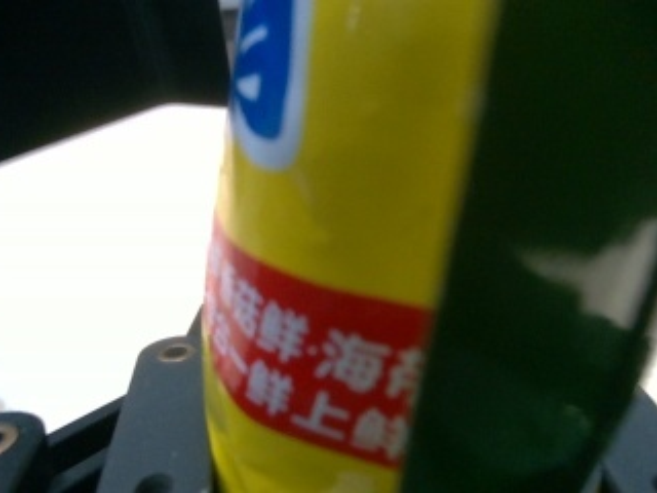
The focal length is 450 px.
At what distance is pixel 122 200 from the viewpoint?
39.9 cm

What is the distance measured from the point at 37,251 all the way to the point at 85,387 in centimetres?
17.4

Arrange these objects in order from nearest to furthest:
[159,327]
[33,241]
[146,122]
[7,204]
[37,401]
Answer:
[37,401] < [159,327] < [33,241] < [7,204] < [146,122]

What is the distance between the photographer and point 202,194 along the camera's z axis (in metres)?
0.395

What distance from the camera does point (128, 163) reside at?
0.484 m

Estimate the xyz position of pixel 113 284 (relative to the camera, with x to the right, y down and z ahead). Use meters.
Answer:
(-0.140, 0.025, 0.284)

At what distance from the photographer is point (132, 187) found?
422 mm

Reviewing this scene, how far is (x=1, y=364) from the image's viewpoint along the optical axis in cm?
22.9

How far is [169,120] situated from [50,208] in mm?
260

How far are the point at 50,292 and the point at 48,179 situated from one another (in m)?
0.237

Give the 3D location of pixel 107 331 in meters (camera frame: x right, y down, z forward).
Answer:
(-0.124, 0.048, 0.245)

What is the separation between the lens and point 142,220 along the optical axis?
0.360 m

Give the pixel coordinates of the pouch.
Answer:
(335,255)

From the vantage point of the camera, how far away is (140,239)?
33.3 cm

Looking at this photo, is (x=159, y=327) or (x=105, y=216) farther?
(x=105, y=216)

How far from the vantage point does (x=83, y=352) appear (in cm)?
23.1

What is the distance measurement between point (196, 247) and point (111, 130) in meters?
0.391

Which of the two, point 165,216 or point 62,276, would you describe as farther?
point 165,216
